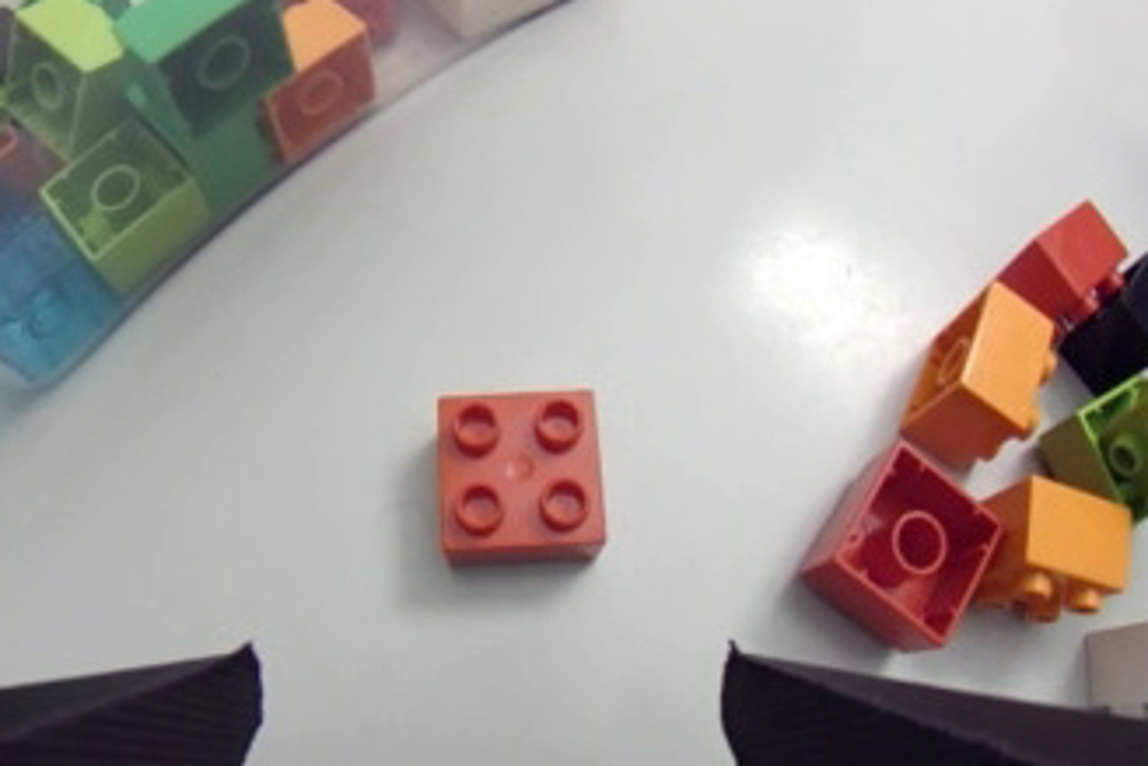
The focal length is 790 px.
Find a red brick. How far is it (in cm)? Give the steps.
Location: (523, 470)
Opposite edges: (434, 481), (598, 470)
Size in pixels = √((598 − 434)² + (481 − 470)²) = 164 px
True size ≈ 3.2 cm
Distance from the camera = focal length × true size ÷ size in pixels = 790 × 3.2 ÷ 164 = 15.4 cm
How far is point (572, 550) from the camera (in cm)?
15.7
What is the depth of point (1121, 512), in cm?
13.3
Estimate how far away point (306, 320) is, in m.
0.18
